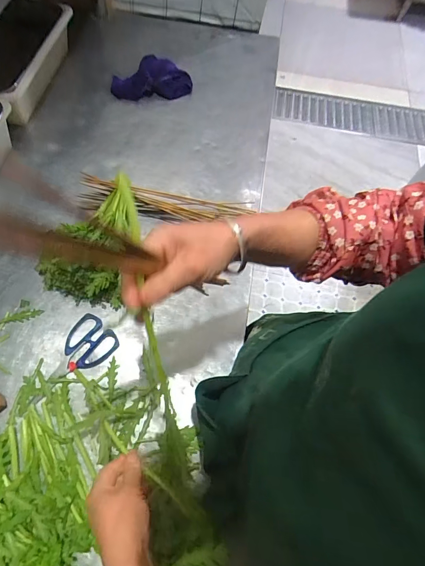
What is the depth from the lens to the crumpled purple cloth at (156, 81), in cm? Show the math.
Edges: (110, 84), (192, 82)
Actual size parallel to the image plane ≈ 20.0 cm
Size in the image = sqrt((192 - 110)^2 + (84 - 82)^2) = 82 px
Focal length ≈ 350 px
Distance = focal length * actual size / size in the image = 350 * 20.0 / 82 = 85.4 cm
